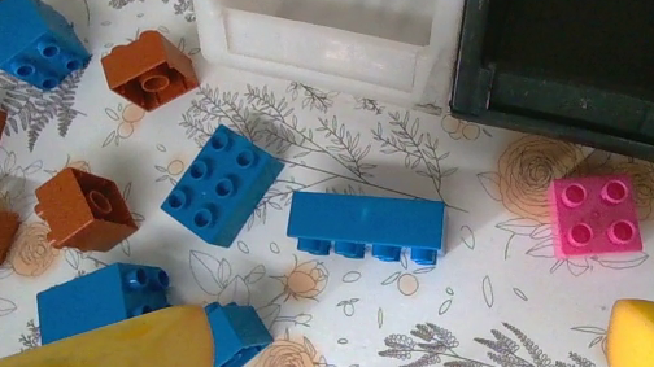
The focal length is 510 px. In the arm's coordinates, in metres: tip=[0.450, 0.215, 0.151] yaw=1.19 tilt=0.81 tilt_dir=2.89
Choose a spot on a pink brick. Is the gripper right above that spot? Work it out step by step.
Pink brick: at (594, 214)
Going straight down, the gripper lands at: (450, 329)
Error right in the image ~ 0.062 m
Error up in the image ~ 0.042 m
Image right, in the arm's axes = (cos(yaw), sin(yaw)) = (cos(1.19), sin(1.19)) = (0.372, 0.928)
Image up, in the arm's axes = (-sin(yaw), cos(yaw)) = (-0.928, 0.372)
Move = error right * image right + error up * image up = 0.062 * (0.372, 0.928) + 0.042 * (-0.928, 0.372) = (-0.016, 0.073) m
New position = tip + move = (0.450, 0.215) + (-0.016, 0.073) = (0.434, 0.288) m
Distance to move = sqrt((-0.016)**2 + 0.073**2) = 0.075 m
Lined up (within 0.02 m)? 0.075 >= 0.02, so no
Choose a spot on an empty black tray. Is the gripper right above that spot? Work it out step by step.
Empty black tray: at (504, 104)
Going straight down, the gripper lands at: (450, 329)
Error right in the image ~ 0.028 m
Error up in the image ~ 0.086 m
Image right, in the arm's axes = (cos(yaw), sin(yaw)) = (cos(1.19), sin(1.19)) = (0.372, 0.928)
Image up, in the arm's axes = (-sin(yaw), cos(yaw)) = (-0.928, 0.372)
Move = error right * image right + error up * image up = 0.028 * (0.372, 0.928) + 0.086 * (-0.928, 0.372) = (-0.069, 0.058) m
New position = tip + move = (0.450, 0.215) + (-0.069, 0.058) = (0.381, 0.273) m
Distance to move = sqrt((-0.069)**2 + 0.058**2) = 0.090 m
Lined up (within 0.02 m)? 0.090 >= 0.02, so no
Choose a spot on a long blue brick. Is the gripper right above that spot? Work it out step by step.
Long blue brick: at (367, 223)
Going straight down, the gripper lands at: (450, 329)
Error right in the image ~ -0.029 m
Error up in the image ~ 0.040 m
Image right, in the arm's axes = (cos(yaw), sin(yaw)) = (cos(1.19), sin(1.19)) = (0.372, 0.928)
Image up, in the arm's axes = (-sin(yaw), cos(yaw)) = (-0.928, 0.372)
Move = error right * image right + error up * image up = -0.029 * (0.372, 0.928) + 0.040 * (-0.928, 0.372) = (-0.048, -0.012) m
New position = tip + move = (0.450, 0.215) + (-0.048, -0.012) = (0.402, 0.203) m
Distance to move = sqrt((-0.048)**2 + (-0.012)**2) = 0.049 m
Lined up (within 0.02 m)? 0.049 >= 0.02, so no
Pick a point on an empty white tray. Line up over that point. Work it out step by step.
Empty white tray: at (244, 20)
Going straight down, the gripper lands at: (450, 329)
Error right in the image ~ -0.083 m
Error up in the image ~ 0.130 m
Image right, in the arm's axes = (cos(yaw), sin(yaw)) = (cos(1.19), sin(1.19)) = (0.372, 0.928)
Image up, in the arm's axes = (-sin(yaw), cos(yaw)) = (-0.928, 0.372)
Move = error right * image right + error up * image up = -0.083 * (0.372, 0.928) + 0.130 * (-0.928, 0.372) = (-0.152, -0.029) m
New position = tip + move = (0.450, 0.215) + (-0.152, -0.029) = (0.298, 0.186) m
Distance to move = sqrt((-0.152)**2 + (-0.029)**2) = 0.155 m
Lined up before moving (within 0.02 m)? 0.155 >= 0.02, so no
